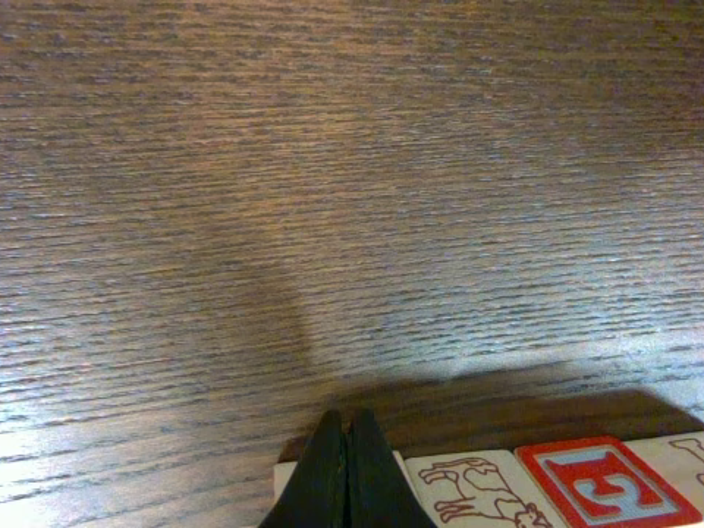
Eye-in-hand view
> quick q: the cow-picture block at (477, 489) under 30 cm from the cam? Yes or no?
yes
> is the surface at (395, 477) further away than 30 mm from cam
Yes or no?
yes
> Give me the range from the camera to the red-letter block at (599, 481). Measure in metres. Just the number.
0.111
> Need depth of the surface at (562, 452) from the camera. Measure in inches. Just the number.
4.8
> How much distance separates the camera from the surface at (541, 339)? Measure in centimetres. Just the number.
11.6
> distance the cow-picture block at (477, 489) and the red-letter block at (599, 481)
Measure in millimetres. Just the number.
29
